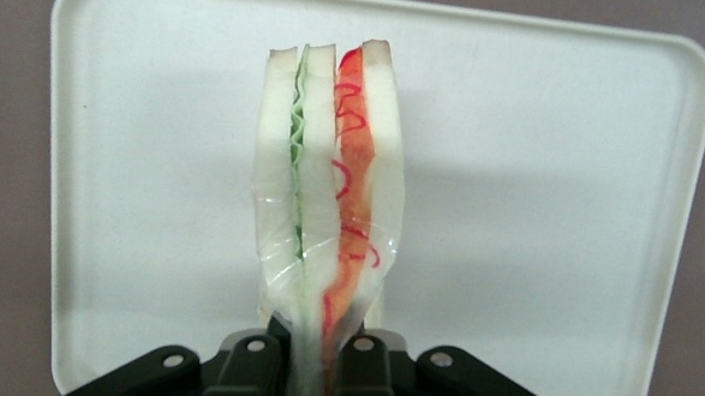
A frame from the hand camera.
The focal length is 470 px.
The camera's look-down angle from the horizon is 75 deg.
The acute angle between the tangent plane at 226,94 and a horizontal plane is 0 deg.
